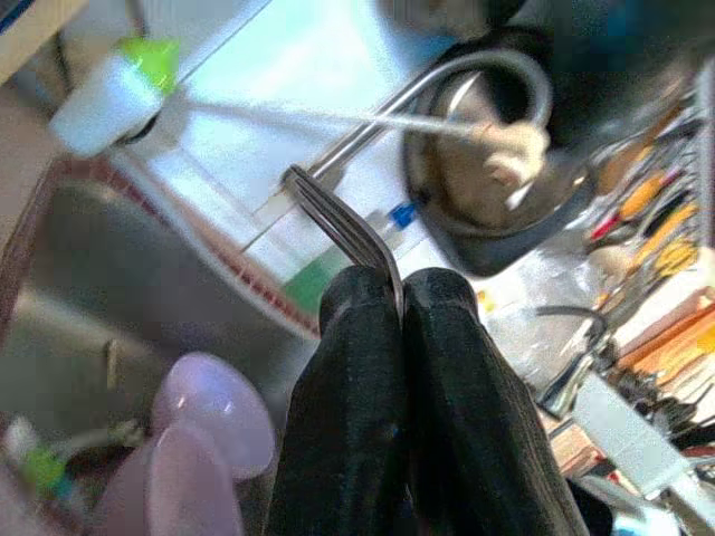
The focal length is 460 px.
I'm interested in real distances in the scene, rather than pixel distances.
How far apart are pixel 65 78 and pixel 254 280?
0.264 metres

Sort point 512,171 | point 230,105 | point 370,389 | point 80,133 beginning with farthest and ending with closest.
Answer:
point 230,105 > point 512,171 > point 80,133 > point 370,389

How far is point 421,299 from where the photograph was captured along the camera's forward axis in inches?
3.43

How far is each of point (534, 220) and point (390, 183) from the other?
19.6 cm

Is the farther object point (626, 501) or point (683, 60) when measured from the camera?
point (683, 60)

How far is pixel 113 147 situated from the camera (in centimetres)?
42.9

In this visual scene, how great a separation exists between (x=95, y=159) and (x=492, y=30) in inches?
15.51

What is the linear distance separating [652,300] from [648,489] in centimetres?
41.7

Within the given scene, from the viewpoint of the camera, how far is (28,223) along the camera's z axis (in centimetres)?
24.8

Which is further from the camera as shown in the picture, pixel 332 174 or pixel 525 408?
pixel 332 174

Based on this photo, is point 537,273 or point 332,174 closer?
point 332,174

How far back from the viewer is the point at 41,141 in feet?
1.039

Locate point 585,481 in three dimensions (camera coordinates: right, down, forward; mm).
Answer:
(107, 100, 212)

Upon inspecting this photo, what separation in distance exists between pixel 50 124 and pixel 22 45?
9.3cm

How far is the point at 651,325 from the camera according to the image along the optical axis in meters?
1.059

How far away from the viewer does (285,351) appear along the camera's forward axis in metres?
0.570

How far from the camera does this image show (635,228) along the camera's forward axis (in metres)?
0.771

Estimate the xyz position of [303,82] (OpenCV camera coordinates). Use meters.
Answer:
(-0.063, -0.207, 0.490)

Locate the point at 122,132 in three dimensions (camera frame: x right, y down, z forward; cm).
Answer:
(-19.3, -11.2, 36.1)

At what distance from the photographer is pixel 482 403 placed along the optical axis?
0.197ft

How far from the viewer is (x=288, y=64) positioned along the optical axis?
0.475 m

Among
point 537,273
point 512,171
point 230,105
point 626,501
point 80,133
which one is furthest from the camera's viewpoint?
point 537,273

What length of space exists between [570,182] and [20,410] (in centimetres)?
59.5
